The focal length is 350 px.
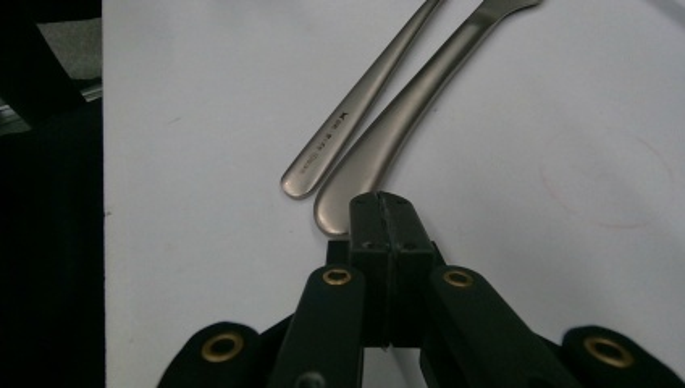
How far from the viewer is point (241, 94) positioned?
0.153 meters

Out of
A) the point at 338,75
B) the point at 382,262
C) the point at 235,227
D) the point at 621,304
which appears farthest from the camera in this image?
the point at 338,75

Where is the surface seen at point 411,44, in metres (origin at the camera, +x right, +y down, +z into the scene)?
(0.030, -0.065, 0.152)

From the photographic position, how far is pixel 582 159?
11.7cm

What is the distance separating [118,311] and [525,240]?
0.131m

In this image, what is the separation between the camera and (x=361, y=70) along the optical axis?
150 millimetres

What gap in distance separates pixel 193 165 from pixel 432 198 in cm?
9.2

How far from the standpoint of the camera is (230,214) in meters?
0.125

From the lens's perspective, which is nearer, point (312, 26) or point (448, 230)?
point (448, 230)

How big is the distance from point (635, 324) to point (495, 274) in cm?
3.6

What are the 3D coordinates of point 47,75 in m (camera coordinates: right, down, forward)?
(-0.271, -0.109, 0.321)

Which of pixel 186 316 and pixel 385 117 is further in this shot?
pixel 385 117

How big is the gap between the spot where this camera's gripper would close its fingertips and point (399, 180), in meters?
0.019

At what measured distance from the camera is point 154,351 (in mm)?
106

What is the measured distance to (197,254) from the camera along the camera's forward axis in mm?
120

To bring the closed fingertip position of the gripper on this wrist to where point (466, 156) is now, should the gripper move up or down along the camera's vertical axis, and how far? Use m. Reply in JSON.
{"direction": "up", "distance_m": 0.020}

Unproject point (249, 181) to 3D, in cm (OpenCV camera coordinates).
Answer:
(-3.4, -0.4, 13.1)

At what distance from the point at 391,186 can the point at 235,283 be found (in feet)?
0.200

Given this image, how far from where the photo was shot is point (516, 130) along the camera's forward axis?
0.414 feet

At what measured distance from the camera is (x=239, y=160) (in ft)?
0.447

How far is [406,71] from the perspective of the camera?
0.478 ft

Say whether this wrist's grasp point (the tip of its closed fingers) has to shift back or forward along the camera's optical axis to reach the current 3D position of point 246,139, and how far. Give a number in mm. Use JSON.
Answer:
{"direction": "forward", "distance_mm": 28}

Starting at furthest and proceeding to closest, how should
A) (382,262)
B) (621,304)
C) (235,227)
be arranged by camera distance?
(235,227)
(621,304)
(382,262)

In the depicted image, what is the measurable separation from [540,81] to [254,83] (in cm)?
11.7

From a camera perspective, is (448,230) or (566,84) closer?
(448,230)

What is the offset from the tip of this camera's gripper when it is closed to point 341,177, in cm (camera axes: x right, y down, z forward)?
(-0.9, -1.2, 1.0)

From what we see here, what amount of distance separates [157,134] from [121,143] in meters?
0.016
